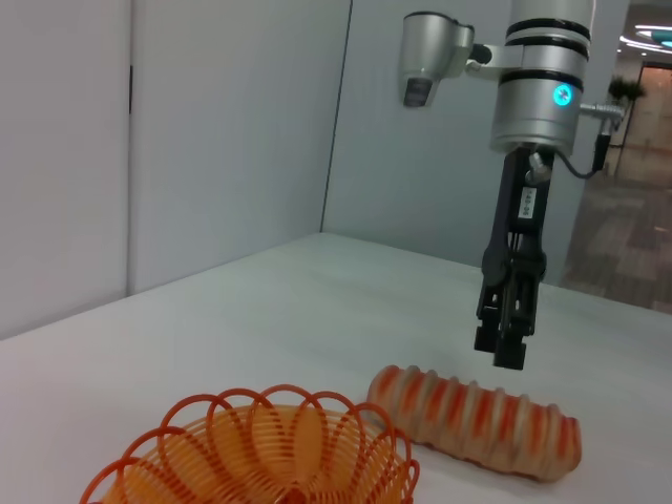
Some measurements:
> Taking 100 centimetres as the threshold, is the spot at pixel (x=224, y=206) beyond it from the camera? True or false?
False.
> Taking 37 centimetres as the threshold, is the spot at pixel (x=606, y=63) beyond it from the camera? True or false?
True.
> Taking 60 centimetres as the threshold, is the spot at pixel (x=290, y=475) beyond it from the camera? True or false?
False.
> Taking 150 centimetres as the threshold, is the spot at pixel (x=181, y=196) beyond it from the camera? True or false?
False.
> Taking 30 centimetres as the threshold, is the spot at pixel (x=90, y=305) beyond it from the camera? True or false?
True.
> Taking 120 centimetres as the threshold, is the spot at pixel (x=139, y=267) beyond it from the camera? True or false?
False.
